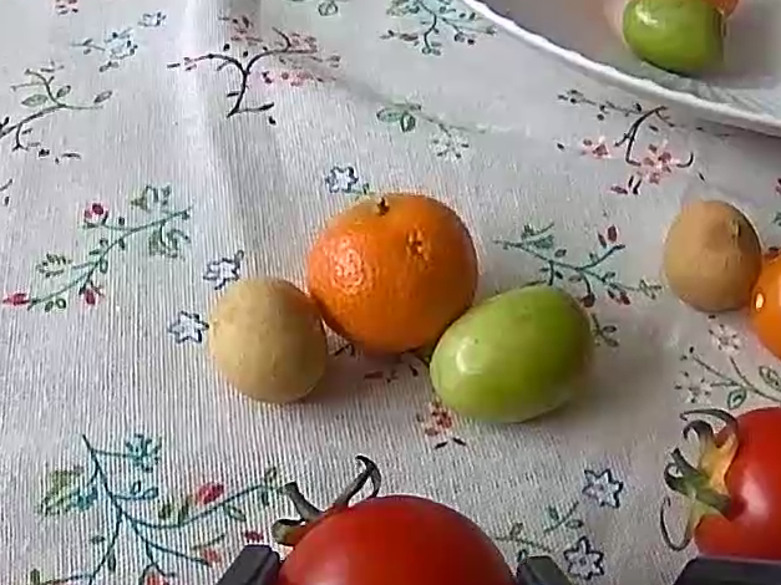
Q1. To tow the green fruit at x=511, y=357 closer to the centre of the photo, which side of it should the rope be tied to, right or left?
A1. left

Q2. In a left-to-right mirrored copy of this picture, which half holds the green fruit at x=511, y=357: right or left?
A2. left

